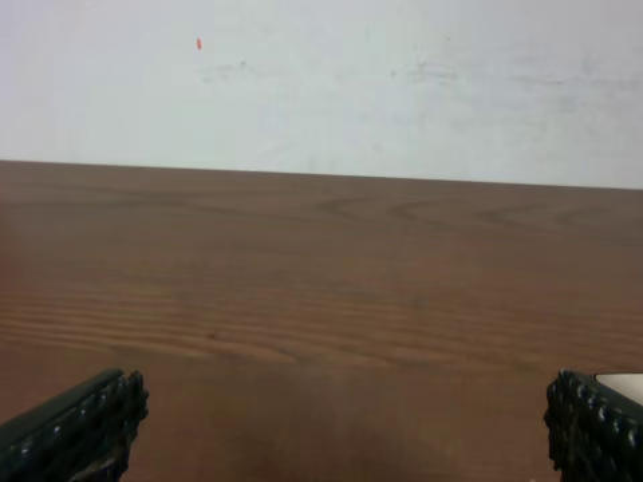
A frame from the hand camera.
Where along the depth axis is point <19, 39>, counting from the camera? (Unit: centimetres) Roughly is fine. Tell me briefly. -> Roughly 56 centimetres.
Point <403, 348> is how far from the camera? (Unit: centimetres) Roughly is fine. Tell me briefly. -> I'd say 33 centimetres.
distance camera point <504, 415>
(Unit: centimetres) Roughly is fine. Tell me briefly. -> Its depth is about 28 centimetres.
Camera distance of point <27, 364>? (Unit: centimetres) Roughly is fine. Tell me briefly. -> Its depth is about 32 centimetres.
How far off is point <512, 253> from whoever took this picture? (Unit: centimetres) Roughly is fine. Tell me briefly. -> About 44 centimetres from the camera.
